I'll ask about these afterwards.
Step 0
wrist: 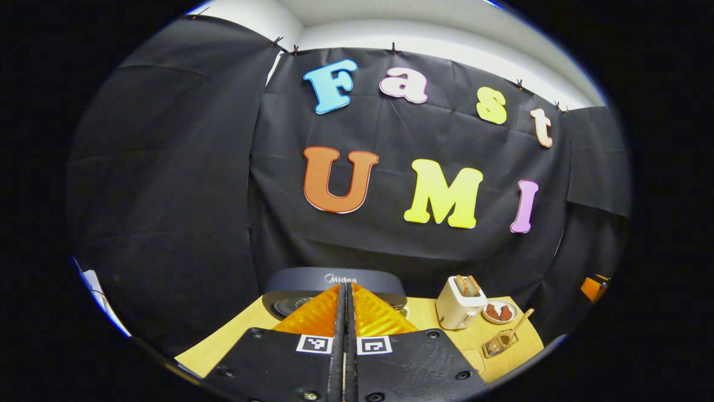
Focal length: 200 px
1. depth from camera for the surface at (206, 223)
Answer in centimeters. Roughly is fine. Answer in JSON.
{"value_cm": 58}
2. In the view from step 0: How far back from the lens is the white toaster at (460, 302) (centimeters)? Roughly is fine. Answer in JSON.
{"value_cm": 41}
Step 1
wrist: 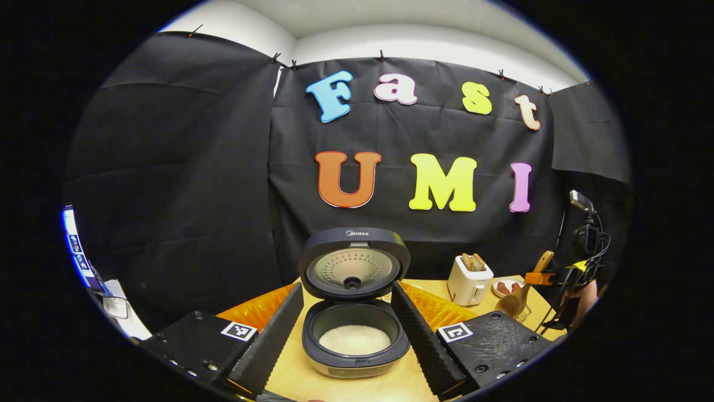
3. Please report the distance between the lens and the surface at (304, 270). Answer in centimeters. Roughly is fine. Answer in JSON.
{"value_cm": 33}
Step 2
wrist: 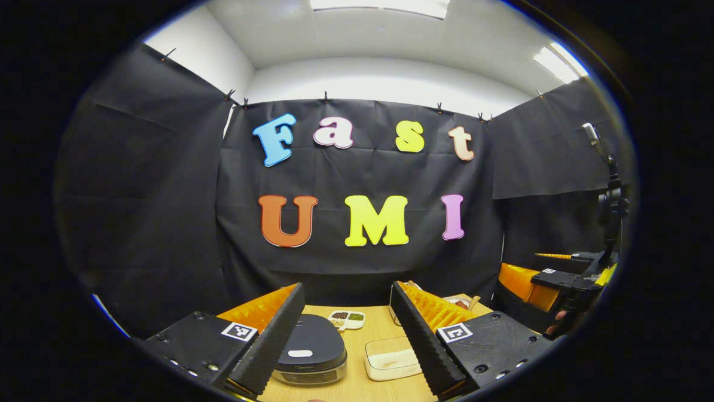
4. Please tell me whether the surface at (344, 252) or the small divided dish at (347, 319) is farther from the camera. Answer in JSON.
{"value": "surface at (344, 252)"}
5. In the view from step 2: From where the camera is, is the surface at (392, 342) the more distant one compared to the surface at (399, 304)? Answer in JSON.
{"value": true}
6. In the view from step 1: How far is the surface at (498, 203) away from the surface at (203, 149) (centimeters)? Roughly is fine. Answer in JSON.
{"value_cm": 134}
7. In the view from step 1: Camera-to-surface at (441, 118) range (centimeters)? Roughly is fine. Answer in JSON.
{"value_cm": 77}
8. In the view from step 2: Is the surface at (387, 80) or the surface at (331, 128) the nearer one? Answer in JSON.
{"value": "surface at (331, 128)"}
